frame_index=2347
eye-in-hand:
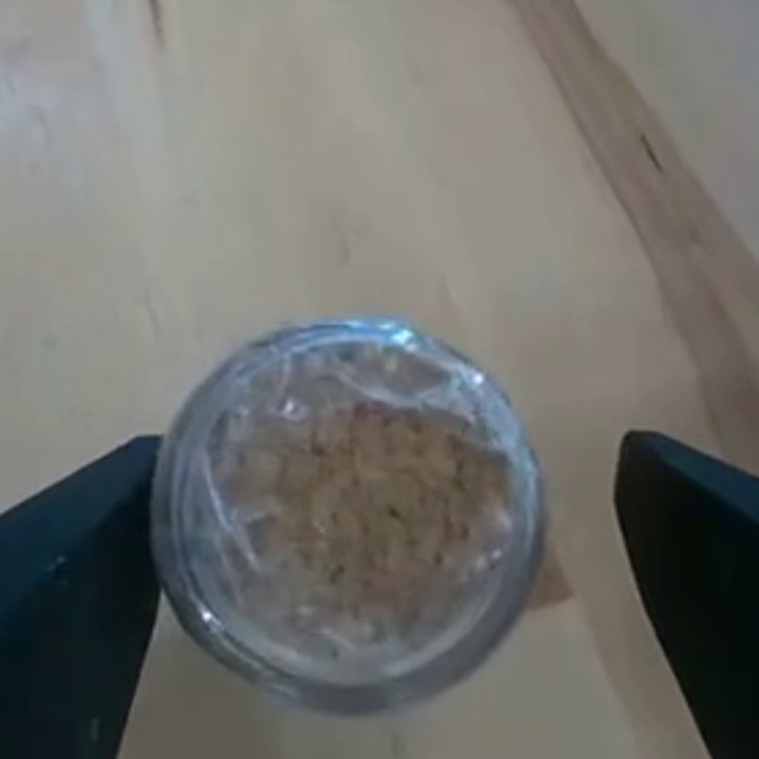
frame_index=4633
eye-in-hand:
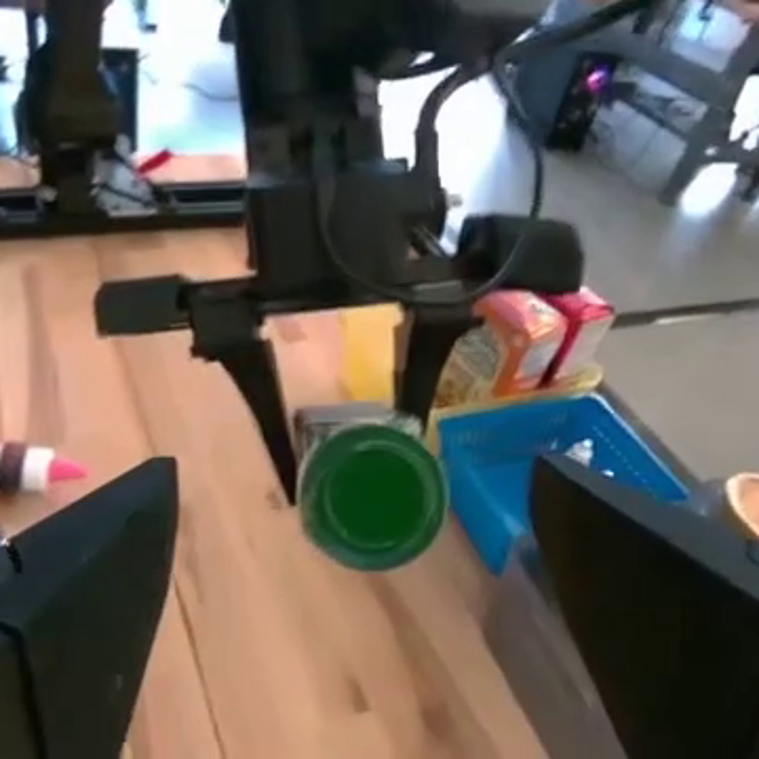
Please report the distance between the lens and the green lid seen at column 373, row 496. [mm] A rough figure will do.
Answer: 203
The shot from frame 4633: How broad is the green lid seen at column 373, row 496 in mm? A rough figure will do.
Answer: 45
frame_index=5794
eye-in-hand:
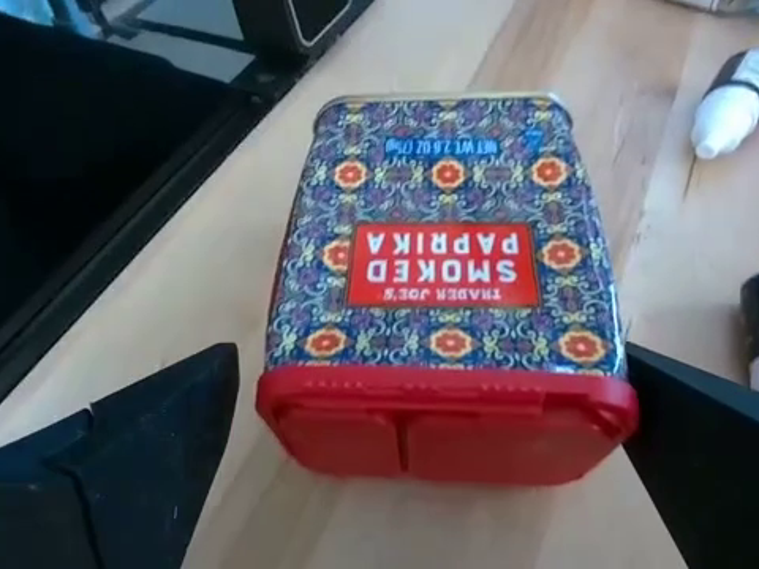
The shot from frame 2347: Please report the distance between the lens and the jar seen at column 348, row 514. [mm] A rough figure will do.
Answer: 80
